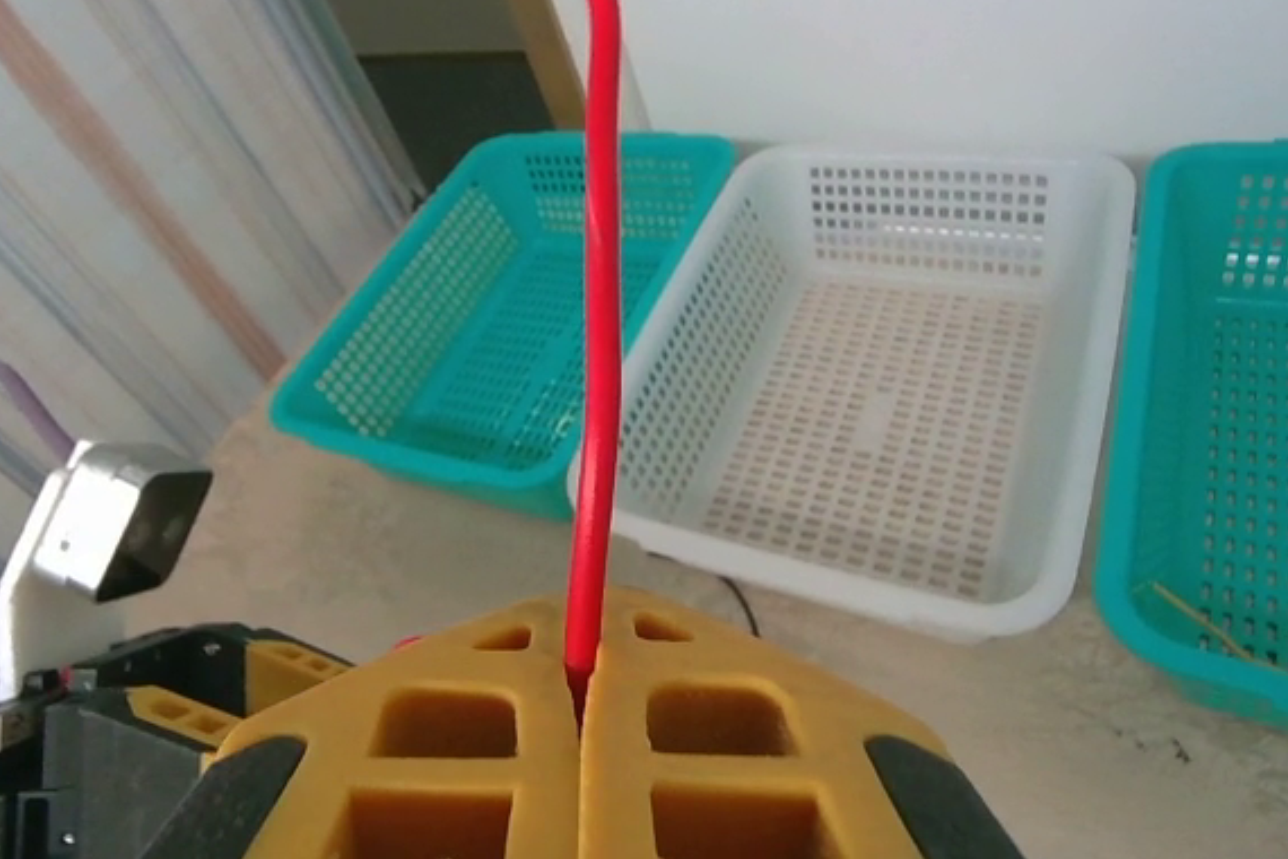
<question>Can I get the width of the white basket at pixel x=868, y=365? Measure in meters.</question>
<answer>0.265 m</answer>
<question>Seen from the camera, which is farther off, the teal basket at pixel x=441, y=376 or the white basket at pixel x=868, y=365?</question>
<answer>the teal basket</answer>
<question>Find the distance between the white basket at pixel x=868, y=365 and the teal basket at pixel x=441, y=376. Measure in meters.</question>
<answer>0.353 m</answer>
